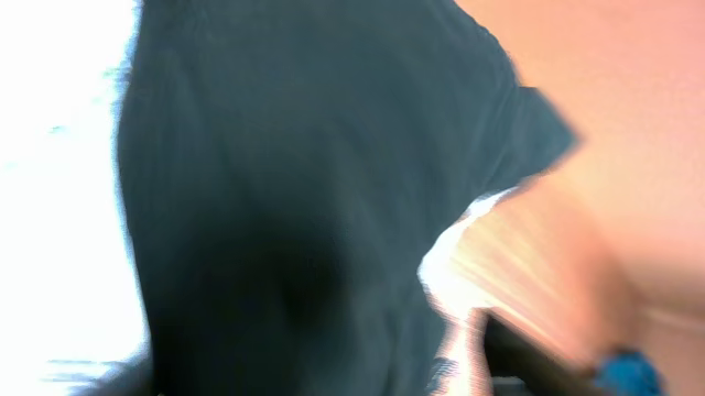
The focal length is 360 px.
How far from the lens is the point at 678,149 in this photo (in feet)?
1.390

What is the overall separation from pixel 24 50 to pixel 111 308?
0.114 metres

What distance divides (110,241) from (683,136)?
550 mm

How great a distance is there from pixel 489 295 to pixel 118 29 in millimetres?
415

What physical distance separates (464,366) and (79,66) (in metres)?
0.407

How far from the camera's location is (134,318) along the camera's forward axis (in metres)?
0.159

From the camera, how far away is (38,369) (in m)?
0.135

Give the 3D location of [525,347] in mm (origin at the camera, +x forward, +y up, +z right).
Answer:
(72, -30, 35)

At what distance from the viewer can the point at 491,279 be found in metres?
0.418

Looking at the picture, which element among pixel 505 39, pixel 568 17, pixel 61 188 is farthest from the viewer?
pixel 505 39

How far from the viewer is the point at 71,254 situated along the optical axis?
0.145 m

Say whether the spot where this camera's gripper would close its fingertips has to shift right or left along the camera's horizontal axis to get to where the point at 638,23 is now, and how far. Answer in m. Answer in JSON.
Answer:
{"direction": "right", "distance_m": 0.249}

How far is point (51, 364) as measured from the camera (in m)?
0.138

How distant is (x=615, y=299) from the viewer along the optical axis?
0.764 metres

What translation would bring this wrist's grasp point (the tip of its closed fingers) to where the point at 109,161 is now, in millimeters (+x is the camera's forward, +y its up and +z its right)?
(56, 50, -103)

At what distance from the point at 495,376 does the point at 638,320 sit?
1098 mm

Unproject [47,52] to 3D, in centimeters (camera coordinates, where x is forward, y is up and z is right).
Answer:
(15.1, 6.3, -13.0)

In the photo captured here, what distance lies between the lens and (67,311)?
0.473 ft

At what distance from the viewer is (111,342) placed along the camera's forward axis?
0.153 meters

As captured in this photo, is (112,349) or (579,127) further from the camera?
(579,127)

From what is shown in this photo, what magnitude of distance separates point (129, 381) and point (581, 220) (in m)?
0.707

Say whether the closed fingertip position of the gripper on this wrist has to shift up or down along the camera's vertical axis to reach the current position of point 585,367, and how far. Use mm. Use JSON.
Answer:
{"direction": "down", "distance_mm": 272}

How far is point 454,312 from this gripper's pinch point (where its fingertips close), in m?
0.305

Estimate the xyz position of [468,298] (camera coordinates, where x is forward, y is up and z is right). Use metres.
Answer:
(0.386, -0.108, 0.125)

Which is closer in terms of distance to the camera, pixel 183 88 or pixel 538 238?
pixel 183 88

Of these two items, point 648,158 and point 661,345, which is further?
point 661,345

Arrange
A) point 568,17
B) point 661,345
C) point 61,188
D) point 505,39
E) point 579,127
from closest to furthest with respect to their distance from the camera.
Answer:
point 61,188, point 568,17, point 505,39, point 579,127, point 661,345
